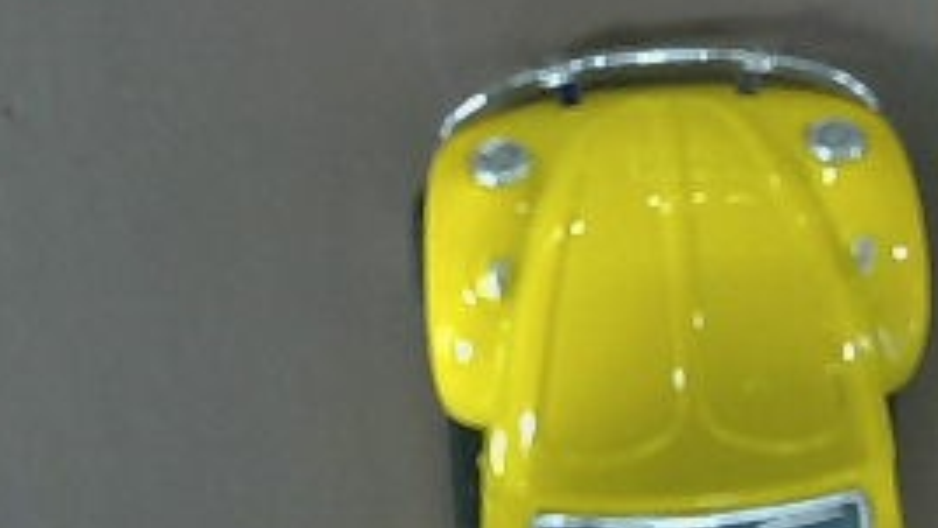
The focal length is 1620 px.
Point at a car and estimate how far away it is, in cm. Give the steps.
Location: (677, 236)
Opposite edges: (478, 504), (898, 502)
Apparent size = sqrt((898 - 478)^2 + (504 - 502)^2) = 420 px
True size: about 3.7 cm
Distance = focal length * true size / apparent size = 1620 * 3.7 / 420 = 14.3 cm
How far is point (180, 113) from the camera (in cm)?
16.4
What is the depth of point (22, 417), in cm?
16.8
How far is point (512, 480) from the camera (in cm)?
14.4
